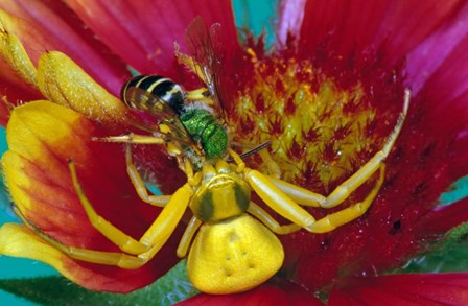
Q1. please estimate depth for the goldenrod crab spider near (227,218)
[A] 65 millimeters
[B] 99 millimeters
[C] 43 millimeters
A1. B

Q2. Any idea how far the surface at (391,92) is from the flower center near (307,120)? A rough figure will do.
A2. 8 millimeters

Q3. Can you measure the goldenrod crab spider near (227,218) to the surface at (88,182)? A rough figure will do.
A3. 10 millimeters

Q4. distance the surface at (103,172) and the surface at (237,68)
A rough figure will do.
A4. 20 millimeters

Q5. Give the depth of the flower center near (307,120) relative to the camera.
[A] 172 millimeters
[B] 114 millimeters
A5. B

